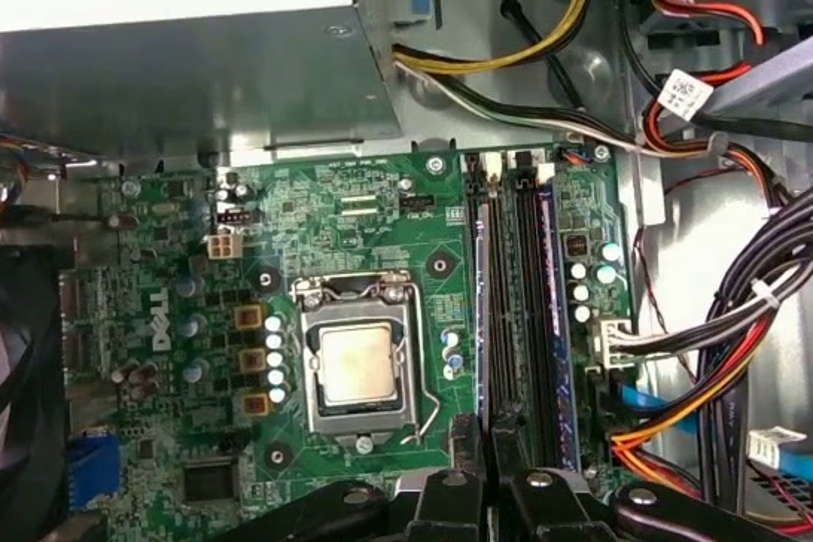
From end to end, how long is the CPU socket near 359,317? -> 2.6 inches
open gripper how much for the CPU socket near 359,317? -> 1.8 inches
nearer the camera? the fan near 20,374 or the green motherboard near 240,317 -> The fan
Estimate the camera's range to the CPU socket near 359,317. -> 9.7 inches
